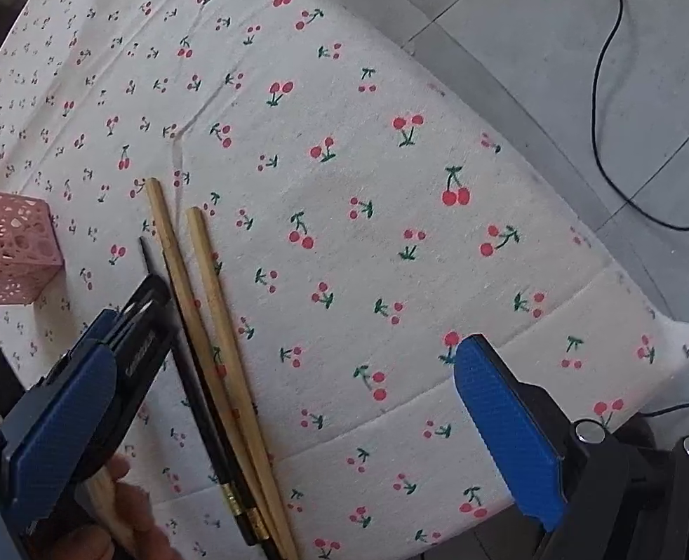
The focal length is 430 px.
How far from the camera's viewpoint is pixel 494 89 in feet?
1.365

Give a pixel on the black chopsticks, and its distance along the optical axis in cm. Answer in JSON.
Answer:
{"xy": [198, 403], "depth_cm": 22.8}

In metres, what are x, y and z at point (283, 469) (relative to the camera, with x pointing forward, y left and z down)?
(0.210, 0.029, 0.100)

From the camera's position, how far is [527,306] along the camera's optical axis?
16.8cm

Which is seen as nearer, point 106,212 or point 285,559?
point 285,559

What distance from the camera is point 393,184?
0.190 m

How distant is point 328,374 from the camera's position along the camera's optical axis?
0.202 m

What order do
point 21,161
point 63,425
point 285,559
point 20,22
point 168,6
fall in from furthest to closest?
point 20,22 > point 21,161 > point 168,6 > point 285,559 > point 63,425

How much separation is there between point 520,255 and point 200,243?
0.162 meters

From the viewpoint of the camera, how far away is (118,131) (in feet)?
0.863

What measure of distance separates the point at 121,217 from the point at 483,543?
57.3 centimetres

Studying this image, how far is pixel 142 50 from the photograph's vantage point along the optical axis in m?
0.256

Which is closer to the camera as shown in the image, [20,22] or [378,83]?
[378,83]

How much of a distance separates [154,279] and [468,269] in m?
0.172

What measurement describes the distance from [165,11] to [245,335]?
238mm

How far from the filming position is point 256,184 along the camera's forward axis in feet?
0.716

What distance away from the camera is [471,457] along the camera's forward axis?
0.577 ft

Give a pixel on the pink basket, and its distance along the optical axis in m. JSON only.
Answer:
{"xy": [6, 246], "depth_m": 0.243}

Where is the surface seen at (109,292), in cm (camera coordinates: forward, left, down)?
(26.2, 15.8, 1.2)
